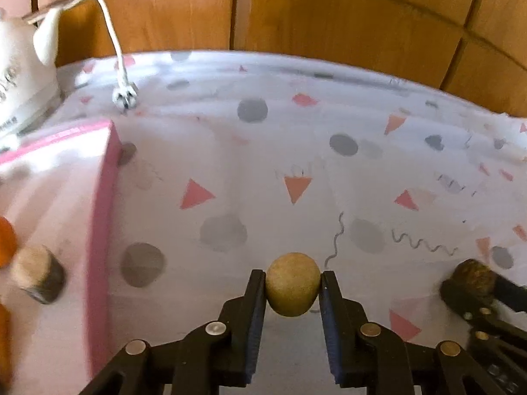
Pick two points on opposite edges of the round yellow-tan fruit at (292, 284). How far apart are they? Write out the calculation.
Physical size ~ 2.8 cm
Endpoints: (292, 252), (292, 316)
Size in the image = 316 - 252 = 64 px
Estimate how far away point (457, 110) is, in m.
0.40
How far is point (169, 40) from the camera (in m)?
0.32
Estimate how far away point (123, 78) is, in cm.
23.4
